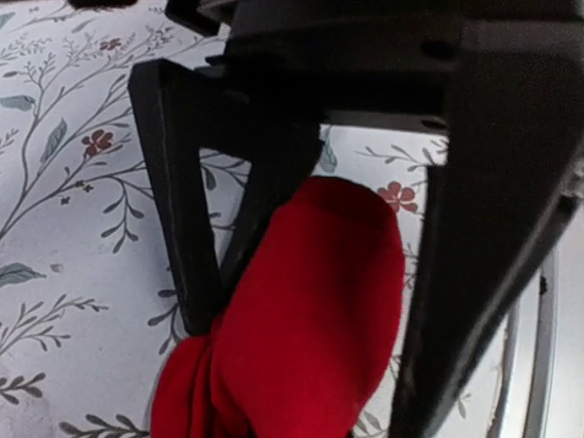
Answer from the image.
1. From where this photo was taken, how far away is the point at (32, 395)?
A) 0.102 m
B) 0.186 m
A) 0.102 m
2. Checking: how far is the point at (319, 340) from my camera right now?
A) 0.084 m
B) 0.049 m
A) 0.084 m
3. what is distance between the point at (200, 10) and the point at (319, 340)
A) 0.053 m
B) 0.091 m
B) 0.091 m
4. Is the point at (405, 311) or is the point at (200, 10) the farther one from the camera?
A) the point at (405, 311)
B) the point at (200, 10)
A) the point at (405, 311)
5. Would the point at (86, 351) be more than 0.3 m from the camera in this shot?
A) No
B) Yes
A) No
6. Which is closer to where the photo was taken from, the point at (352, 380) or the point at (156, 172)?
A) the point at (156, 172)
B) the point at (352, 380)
B) the point at (352, 380)
